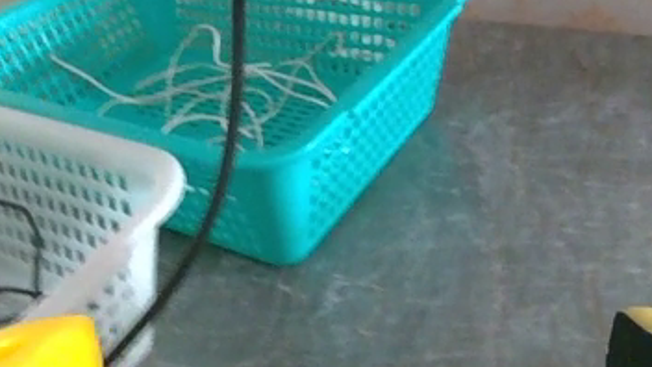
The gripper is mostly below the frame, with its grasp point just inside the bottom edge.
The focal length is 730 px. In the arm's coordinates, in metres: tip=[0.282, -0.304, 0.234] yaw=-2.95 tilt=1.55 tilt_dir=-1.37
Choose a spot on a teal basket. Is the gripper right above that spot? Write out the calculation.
Teal basket: pixel (326, 171)
Going straight down, the gripper lands: below the picture
Offset right in the picture ~ -0.034 m
Offset up in the picture ~ 0.272 m
Picture right, in the arm's axes = (cos(yaw), sin(yaw)) = (cos(-2.95), sin(-2.95)) = (-0.982, -0.190)
Picture up, in the arm's axes = (-sin(yaw), cos(yaw)) = (0.190, -0.982)
Move = offset right * picture right + offset up * picture up = -0.034 * (-0.982, -0.190) + 0.272 * (0.190, -0.982) = (0.085, -0.261) m
New position = tip + move = (0.282, -0.304) + (0.085, -0.261) = (0.367, -0.565) m
Length of the move = sqrt(0.085**2 + (-0.261)**2) = 0.274 m
Lined up (within 0.02 m)? 0.274 >= 0.02, so no
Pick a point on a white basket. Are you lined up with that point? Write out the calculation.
White basket: pixel (30, 171)
Going straight down, the gripper lands: below the picture
Offset right in the picture ~ -0.201 m
Offset up in the picture ~ 0.272 m
Picture right, in the arm's axes = (cos(yaw), sin(yaw)) = (cos(-2.95), sin(-2.95)) = (-0.982, -0.190)
Picture up, in the arm's axes = (-sin(yaw), cos(yaw)) = (0.190, -0.982)
Move = offset right * picture right + offset up * picture up = -0.201 * (-0.982, -0.190) + 0.272 * (0.190, -0.982) = (0.249, -0.229) m
New position = tip + move = (0.282, -0.304) + (0.249, -0.229) = (0.531, -0.533) m
Length of the move = sqrt(0.249**2 + (-0.229)**2) = 0.338 m
Lined up (within 0.02 m)? 0.338 >= 0.02, so no
